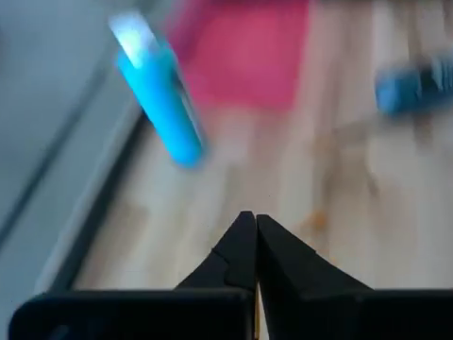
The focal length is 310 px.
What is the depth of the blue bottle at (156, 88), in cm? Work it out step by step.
Real size ≈ 4.4 cm
Edge pixels: (138, 100), (178, 76)
Apparent size = √((178 − 138)² + (100 − 76)²) = 47 px
Depth = focal length × real size ÷ apparent size = 310 × 4.4 ÷ 47 = 29.0 cm
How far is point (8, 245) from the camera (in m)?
1.383
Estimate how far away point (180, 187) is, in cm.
35.0
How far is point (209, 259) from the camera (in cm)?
7.2
